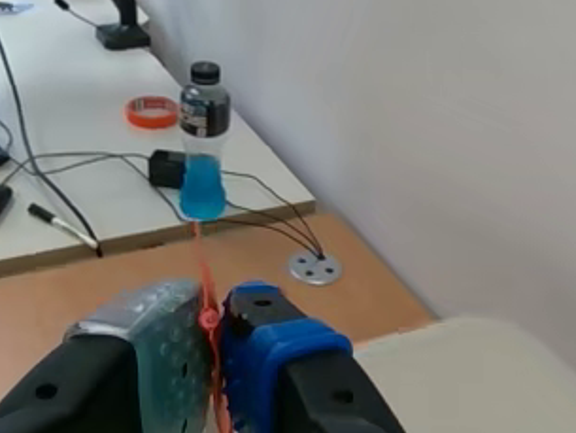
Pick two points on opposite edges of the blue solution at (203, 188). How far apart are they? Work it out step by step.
Physical size: about 9.2 cm
Endpoints: (203, 155), (203, 220)
Apparent size = 220 - 155 = 65 px
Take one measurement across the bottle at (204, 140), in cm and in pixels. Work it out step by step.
Physical size: about 22.6 cm
Endpoints: (204, 63), (204, 220)
Apparent size = 220 - 63 = 157 px
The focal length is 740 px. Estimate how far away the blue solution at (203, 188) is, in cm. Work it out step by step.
Distance = focal length * physical size / apparent size = 740 * 9.2 / 65 = 104.7 cm
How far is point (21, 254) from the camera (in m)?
0.98
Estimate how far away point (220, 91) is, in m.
0.97
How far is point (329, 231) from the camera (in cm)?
109.5
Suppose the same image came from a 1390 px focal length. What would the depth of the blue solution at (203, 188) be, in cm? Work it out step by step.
Distance = focal length * physical size / apparent size = 1390 * 9.2 / 65 = 196.7 cm
